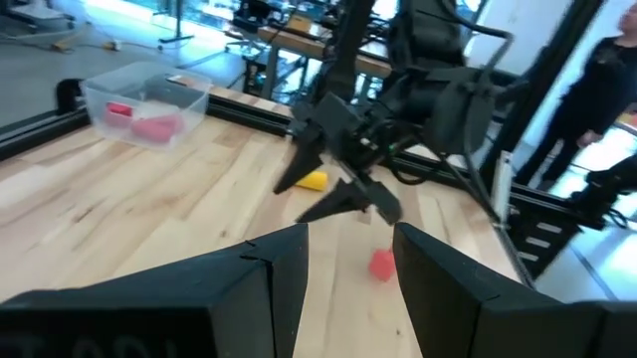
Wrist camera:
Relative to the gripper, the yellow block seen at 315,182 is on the left.
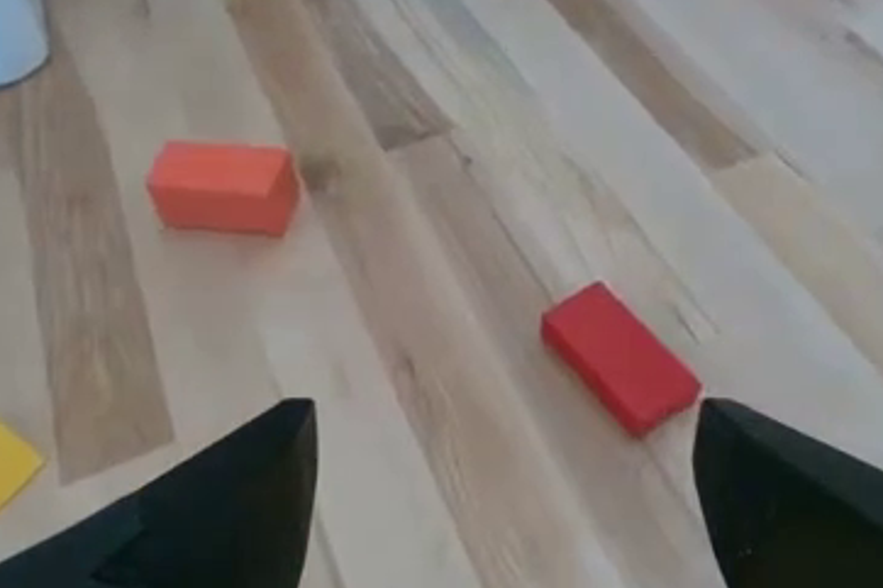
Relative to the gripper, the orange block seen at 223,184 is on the left.
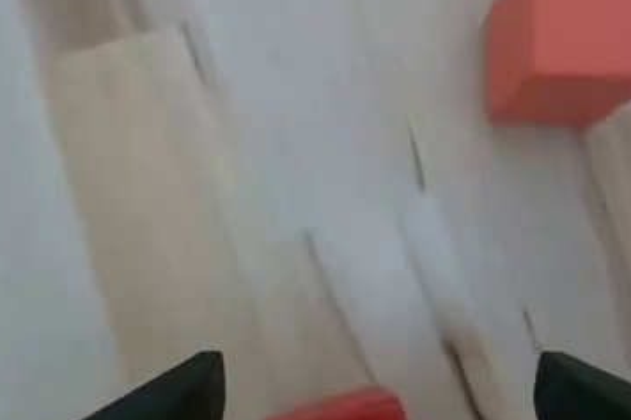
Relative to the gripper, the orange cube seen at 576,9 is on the right.
